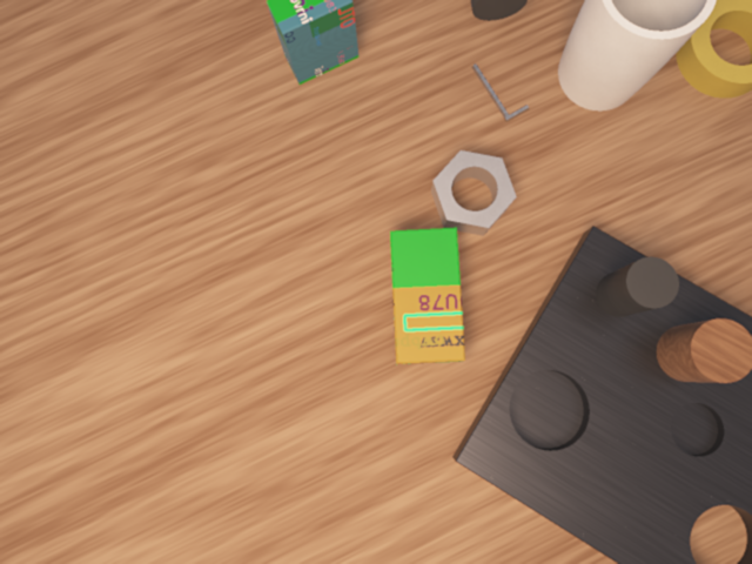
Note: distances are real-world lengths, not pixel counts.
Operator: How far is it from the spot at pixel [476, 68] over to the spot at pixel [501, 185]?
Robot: 3.0 in.
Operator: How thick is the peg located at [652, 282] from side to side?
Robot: 0.9 in.
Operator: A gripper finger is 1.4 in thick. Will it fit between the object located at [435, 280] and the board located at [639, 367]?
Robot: No.
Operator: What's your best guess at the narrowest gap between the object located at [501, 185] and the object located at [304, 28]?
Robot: 3.3 in.
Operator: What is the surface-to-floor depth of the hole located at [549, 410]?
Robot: 0.4 in.
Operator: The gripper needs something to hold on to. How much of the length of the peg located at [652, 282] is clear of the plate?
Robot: 1.7 in.
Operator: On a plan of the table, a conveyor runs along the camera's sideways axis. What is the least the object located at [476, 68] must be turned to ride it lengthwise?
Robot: 60 deg.
